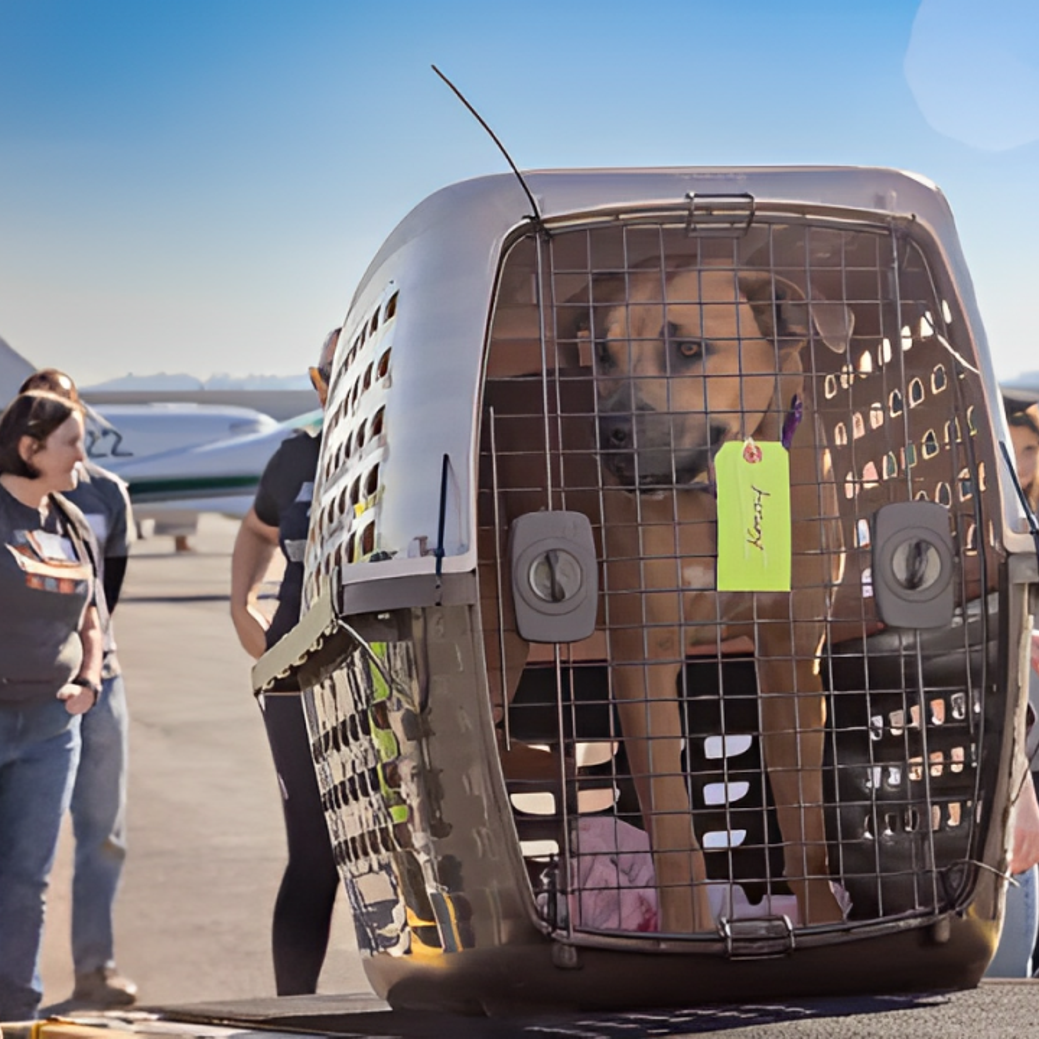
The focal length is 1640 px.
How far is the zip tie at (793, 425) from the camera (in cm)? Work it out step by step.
Edges: (801, 397), (782, 445)
Actual span ~ 8.3 cm
Apparent span = sqrt((801 - 782)**2 + (445 - 397)**2) = 52 px
Distance = focal length * actual span / apparent span = 1640 * 8.3 / 52 = 261.8 cm
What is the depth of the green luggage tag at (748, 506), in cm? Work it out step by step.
Edges: (750, 438), (752, 592)
Actual span ~ 21.7 cm
Apparent span = sqrt((752 - 750)**2 + (592 - 438)**2) = 154 px
Distance = focal length * actual span / apparent span = 1640 * 21.7 / 154 = 231.1 cm
